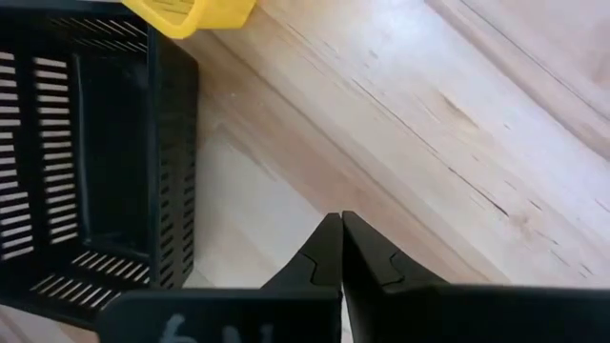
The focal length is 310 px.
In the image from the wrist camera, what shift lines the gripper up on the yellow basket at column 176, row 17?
Left 2.4 inches, then up 2.8 inches
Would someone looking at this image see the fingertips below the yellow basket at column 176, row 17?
Yes
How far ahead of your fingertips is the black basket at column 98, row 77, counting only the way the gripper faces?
3.9 inches
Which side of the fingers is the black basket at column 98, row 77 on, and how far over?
Left 5.5 inches
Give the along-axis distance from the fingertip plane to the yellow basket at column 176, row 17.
1.3 inches
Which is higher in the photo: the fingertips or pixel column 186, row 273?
The fingertips
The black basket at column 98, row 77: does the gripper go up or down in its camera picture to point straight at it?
Up
